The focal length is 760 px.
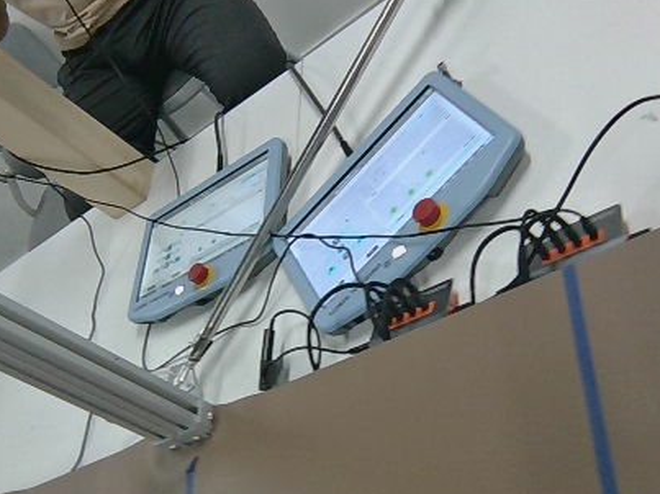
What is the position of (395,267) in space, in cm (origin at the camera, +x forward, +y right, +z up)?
(79.7, 6.9, -2.2)

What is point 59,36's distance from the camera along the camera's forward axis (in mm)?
1650

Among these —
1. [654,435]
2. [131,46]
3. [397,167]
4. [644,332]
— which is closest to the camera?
[654,435]

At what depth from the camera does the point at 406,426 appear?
58.4 centimetres

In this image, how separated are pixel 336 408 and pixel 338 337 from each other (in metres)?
0.20

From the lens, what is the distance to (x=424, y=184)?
2.755 feet

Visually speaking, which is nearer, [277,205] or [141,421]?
[141,421]

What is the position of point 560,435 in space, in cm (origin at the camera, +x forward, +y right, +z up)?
(49.5, 15.4, -12.6)

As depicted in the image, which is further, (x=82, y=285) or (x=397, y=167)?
(x=82, y=285)

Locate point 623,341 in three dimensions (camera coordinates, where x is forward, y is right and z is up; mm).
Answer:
(503, 196, -63)

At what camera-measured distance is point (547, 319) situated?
0.55 metres

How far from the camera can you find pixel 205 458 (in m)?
0.72

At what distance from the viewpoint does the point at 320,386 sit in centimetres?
67.0

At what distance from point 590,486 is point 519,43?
594mm

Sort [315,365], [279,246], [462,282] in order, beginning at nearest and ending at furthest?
[462,282] → [315,365] → [279,246]

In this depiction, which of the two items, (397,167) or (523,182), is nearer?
(523,182)

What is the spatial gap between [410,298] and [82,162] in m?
0.79

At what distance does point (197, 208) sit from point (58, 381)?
0.55 meters

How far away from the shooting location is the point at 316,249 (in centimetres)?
90.9

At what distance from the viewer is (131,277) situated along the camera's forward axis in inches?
49.84

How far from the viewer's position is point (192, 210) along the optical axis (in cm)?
117.7

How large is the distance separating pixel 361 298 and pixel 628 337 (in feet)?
1.13

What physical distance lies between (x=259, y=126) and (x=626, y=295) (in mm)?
817
